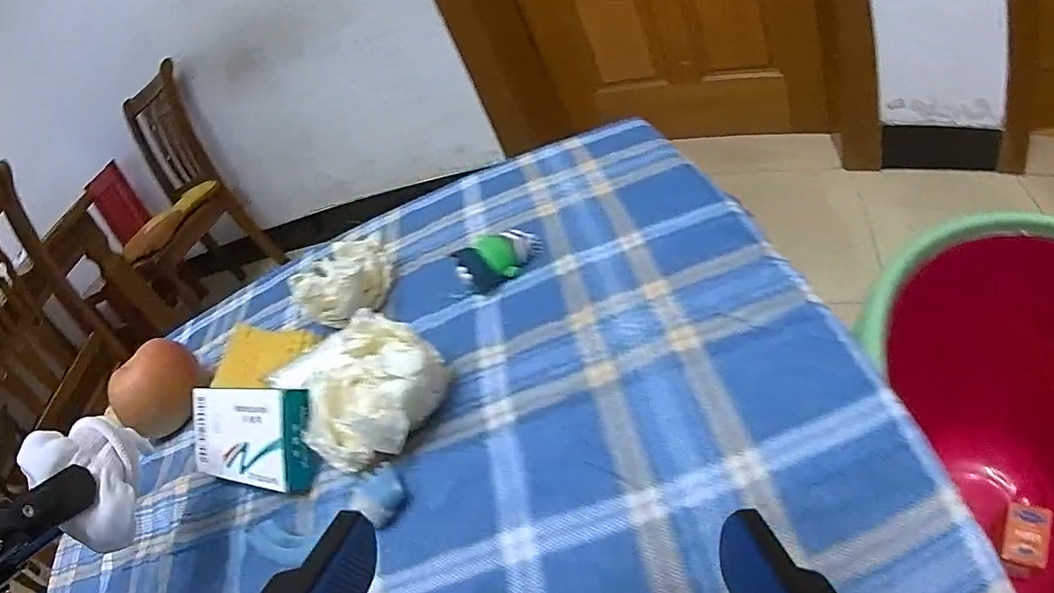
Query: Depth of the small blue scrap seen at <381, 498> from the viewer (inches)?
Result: 8.2 in
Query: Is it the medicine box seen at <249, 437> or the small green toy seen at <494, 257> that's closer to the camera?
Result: The medicine box
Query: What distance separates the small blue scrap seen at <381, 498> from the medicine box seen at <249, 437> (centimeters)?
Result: 8.8 cm
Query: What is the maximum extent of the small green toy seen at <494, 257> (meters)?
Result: 0.046 m
